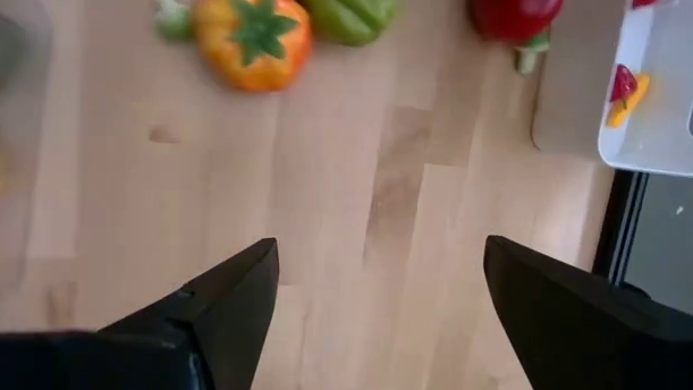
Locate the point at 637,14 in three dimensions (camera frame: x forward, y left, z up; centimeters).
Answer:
(39.2, -30.6, 19.0)

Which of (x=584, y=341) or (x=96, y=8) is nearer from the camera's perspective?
(x=584, y=341)

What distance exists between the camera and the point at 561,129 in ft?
1.112

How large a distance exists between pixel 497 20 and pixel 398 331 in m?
0.300

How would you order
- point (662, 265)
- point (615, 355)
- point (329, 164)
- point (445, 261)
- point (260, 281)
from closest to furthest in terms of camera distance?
point (615, 355), point (260, 281), point (329, 164), point (445, 261), point (662, 265)

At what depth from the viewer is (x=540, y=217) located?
406 millimetres

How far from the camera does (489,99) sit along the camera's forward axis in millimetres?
364

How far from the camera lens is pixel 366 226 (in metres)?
0.347

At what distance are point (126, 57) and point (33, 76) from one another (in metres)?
0.061

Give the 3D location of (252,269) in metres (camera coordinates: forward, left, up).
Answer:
(0.086, 0.022, -0.017)

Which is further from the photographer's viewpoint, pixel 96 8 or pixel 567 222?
pixel 567 222

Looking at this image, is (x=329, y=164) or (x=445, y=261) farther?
(x=445, y=261)

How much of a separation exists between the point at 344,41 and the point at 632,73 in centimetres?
33.5

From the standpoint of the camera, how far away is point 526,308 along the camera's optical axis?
85mm

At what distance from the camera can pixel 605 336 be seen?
0.207 feet

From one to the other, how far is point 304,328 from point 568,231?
312 mm

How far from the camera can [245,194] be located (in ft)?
1.017

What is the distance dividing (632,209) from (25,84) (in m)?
0.580

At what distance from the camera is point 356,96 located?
1.063 feet

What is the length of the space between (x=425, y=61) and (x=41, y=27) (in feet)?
0.965

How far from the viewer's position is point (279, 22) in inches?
9.38

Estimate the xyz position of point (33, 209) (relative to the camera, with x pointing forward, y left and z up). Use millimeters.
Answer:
(266, 229, -10)

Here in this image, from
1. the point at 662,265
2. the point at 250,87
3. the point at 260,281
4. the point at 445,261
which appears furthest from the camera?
the point at 662,265
